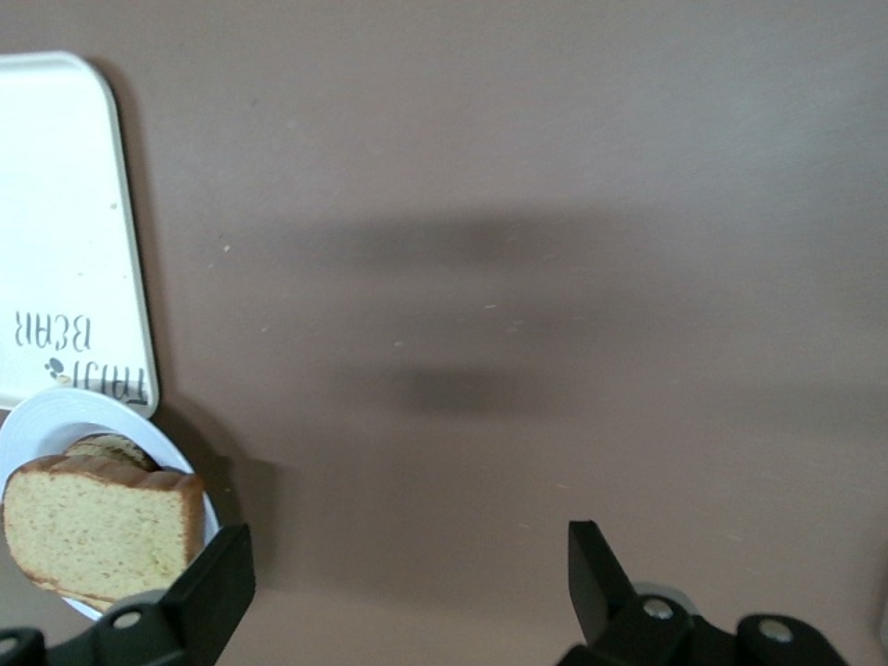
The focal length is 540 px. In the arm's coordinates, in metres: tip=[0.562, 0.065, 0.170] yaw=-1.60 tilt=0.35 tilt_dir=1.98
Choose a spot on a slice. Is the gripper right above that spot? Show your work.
Slice: pixel (103, 530)
Spot straight below the gripper: (515, 362)
Offset right in the image ≈ -0.273 m
Offset up in the image ≈ -0.124 m
Image right, in the arm's axes = (cos(yaw), sin(yaw)) = (cos(-1.60), sin(-1.60)) = (-0.029, -1.000)
Image up, in the arm's axes = (-sin(yaw), cos(yaw)) = (1.000, -0.029)
Move = offset right × image right + offset up × image up = -0.273 × (-0.029, -1.000) + (-0.124) × (1.000, -0.029) = (-0.116, 0.277) m
Target = tip + move = (0.562, 0.065) + (-0.116, 0.277) = (0.446, 0.342) m
Length of the move = √((-0.116)² + 0.277²) = 0.300 m
Lined up (within 0.02 m)? 0.300 ≥ 0.02, so no
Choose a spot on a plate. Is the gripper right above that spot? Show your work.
Plate: pixel (57, 416)
Spot straight below the gripper: (515, 362)
Offset right in the image ≈ -0.345 m
Offset up in the image ≈ -0.062 m
Image right, in the arm's axes = (cos(yaw), sin(yaw)) = (cos(-1.60), sin(-1.60)) = (-0.029, -1.000)
Image up, in the arm's axes = (-sin(yaw), cos(yaw)) = (1.000, -0.029)
Move = offset right × image right + offset up × image up = -0.345 × (-0.029, -1.000) + (-0.062) × (1.000, -0.029) = (-0.052, 0.347) m
Target = tip + move = (0.562, 0.065) + (-0.052, 0.347) = (0.510, 0.412) m
Length of the move = √((-0.052)² + 0.347²) = 0.351 m
Lined up (within 0.02 m)? 0.351 ≥ 0.02, so no
